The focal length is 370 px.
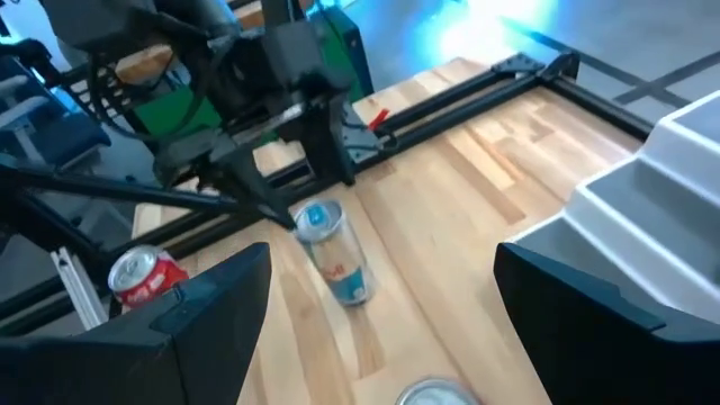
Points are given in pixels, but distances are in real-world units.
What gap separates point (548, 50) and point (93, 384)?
2.478 m

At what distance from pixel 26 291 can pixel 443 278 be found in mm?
640

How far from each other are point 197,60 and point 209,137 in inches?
2.80

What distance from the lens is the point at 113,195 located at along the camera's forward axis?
0.455m

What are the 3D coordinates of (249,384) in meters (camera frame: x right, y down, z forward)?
(-0.118, 0.198, 0.393)

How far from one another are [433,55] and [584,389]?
2550 millimetres

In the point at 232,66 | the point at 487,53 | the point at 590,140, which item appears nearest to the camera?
the point at 232,66

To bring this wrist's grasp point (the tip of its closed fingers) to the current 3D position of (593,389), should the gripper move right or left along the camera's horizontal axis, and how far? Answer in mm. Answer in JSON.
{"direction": "right", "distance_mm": 35}

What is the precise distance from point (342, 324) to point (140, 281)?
21.5 cm

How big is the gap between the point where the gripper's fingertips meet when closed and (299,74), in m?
0.191

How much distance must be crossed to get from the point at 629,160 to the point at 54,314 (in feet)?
2.528

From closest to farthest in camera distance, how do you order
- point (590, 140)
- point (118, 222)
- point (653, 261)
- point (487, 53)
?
point (653, 261), point (590, 140), point (487, 53), point (118, 222)

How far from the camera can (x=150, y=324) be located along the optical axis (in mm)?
62

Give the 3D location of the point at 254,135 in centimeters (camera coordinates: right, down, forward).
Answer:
(-7.8, -4.9, 27.5)

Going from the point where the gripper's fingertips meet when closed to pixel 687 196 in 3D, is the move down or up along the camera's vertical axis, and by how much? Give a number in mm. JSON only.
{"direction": "up", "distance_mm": 22}

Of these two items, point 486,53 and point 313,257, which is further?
point 486,53

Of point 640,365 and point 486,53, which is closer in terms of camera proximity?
point 640,365

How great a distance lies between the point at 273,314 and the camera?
442mm

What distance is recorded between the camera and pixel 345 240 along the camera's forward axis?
348 millimetres

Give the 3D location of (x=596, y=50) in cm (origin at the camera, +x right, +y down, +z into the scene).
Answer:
(127.9, -80.8, 195.3)

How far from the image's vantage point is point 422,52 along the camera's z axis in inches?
96.39

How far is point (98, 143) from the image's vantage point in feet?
5.690

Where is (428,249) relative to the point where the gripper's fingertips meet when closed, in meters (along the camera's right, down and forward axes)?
(0.073, 0.040, 0.335)

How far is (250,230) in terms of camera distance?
553 millimetres

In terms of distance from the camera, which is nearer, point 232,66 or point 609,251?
point 232,66

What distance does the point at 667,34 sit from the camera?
6.162ft

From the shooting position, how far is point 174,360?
5.9 cm
